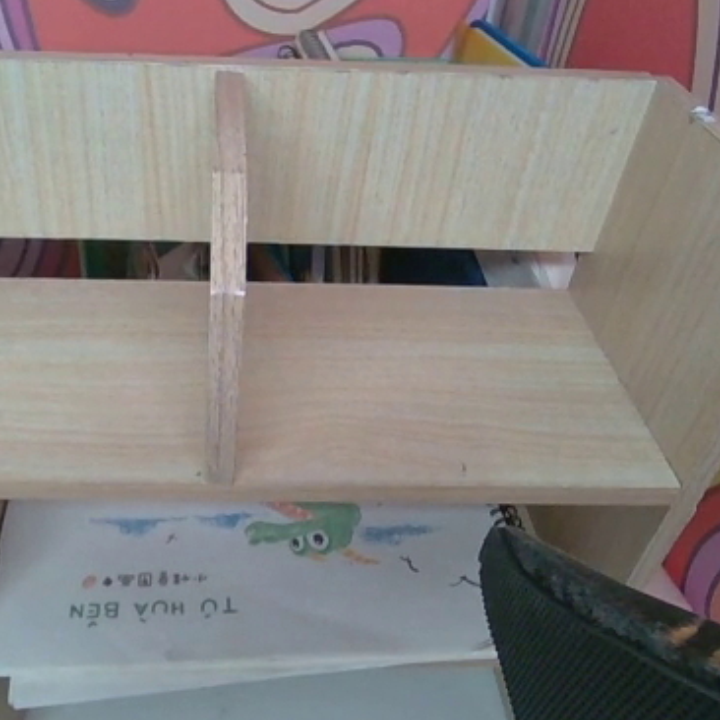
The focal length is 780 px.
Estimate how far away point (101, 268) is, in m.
0.631
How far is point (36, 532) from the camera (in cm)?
42.9
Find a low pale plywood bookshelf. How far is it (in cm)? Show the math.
Location: (591, 404)
Endpoints: (217, 499), (220, 64)
Span in pixels = √((220 - 217)² + (499 - 64)²) = 435 px
Real span ≈ 18.1 cm
Distance from the camera = focal length · real span / span in pixels = 780 · 18.1 / 435 = 32.5 cm
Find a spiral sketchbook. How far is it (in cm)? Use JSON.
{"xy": [122, 600], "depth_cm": 39.8}
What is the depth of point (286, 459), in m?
0.314
